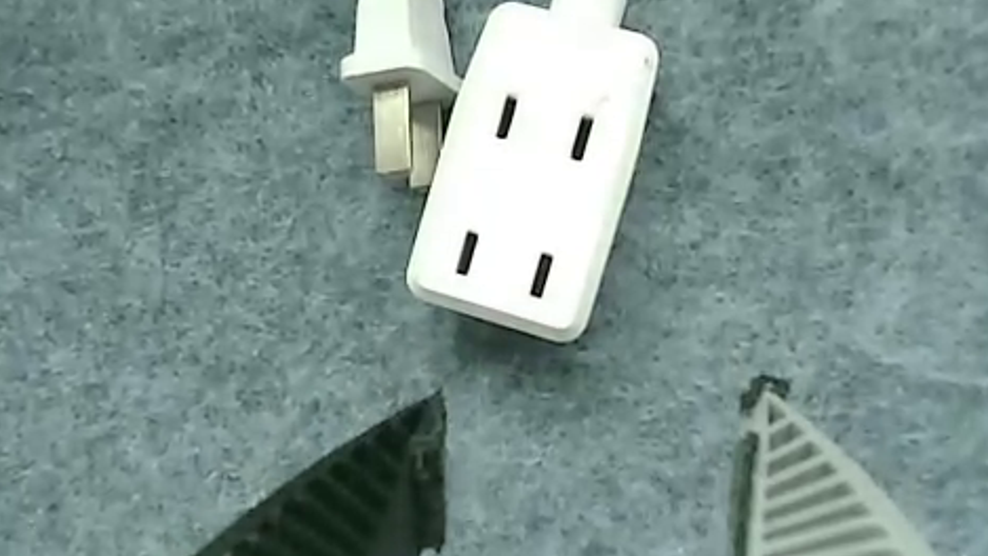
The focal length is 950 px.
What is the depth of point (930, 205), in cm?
15.3
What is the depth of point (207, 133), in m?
0.175
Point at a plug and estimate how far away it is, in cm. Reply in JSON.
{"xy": [538, 167], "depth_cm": 14.5}
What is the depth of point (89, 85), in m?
0.179
